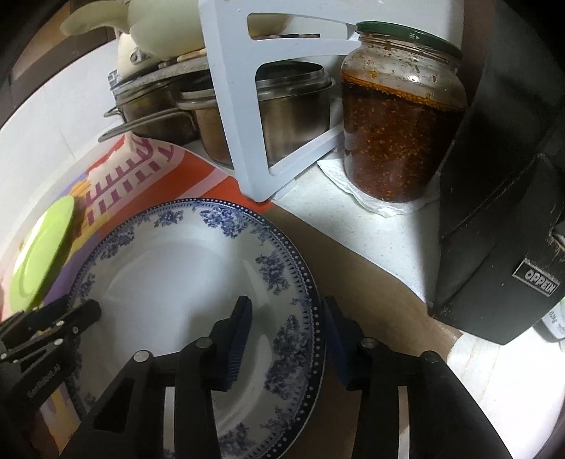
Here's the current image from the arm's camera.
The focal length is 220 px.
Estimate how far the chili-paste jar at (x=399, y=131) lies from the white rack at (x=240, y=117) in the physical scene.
The direct distance between the white rack at (x=240, y=117) and the chili-paste jar at (x=399, y=131) works out to 101 mm.

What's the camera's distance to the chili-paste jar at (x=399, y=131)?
From the viewpoint of this photo, the chili-paste jar at (x=399, y=131) is 115 mm away.

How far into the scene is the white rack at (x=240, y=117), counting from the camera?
From the viewpoint of this photo, the white rack at (x=240, y=117) is 108 mm away.

